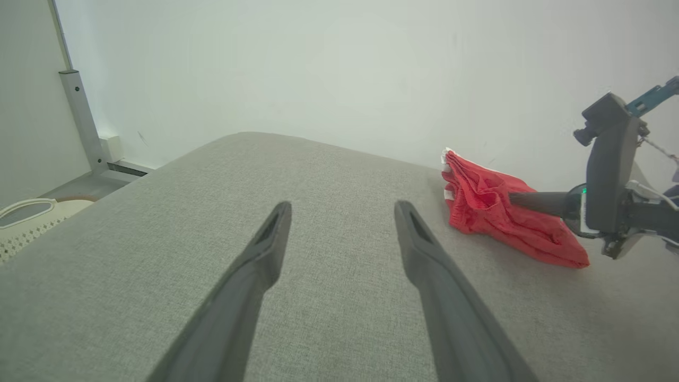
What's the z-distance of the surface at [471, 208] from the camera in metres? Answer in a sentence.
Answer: That's 0.294 m.
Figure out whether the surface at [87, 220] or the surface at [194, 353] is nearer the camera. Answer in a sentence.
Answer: The surface at [194, 353] is in front.
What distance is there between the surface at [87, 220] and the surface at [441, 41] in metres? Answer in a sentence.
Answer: It comes to 0.683 m.
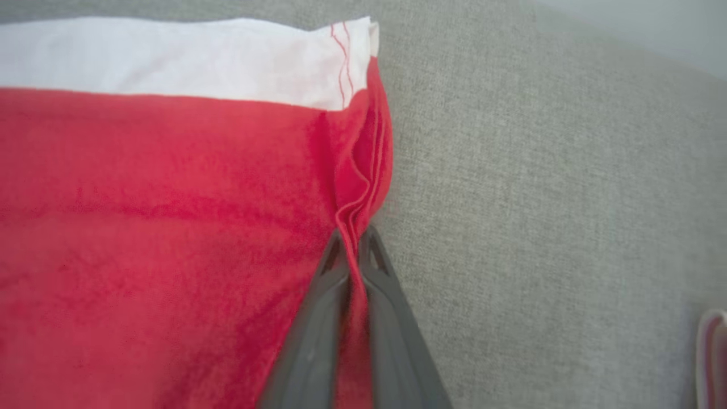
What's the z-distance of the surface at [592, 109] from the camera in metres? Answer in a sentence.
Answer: That's 0.120 m.
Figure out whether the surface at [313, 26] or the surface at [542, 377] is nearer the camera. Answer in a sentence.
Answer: The surface at [542, 377] is in front.
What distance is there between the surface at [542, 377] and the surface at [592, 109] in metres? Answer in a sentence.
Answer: It comes to 0.115 m.
